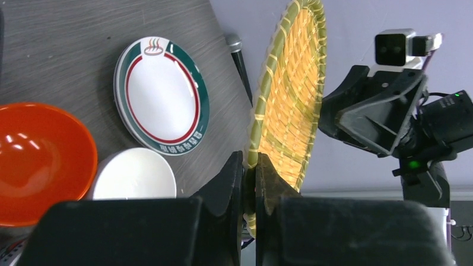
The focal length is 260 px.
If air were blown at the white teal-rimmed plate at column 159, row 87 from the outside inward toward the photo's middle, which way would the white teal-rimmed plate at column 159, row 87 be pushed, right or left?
right
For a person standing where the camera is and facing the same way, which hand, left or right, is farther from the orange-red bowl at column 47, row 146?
right
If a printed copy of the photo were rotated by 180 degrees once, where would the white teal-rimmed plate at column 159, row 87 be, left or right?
right
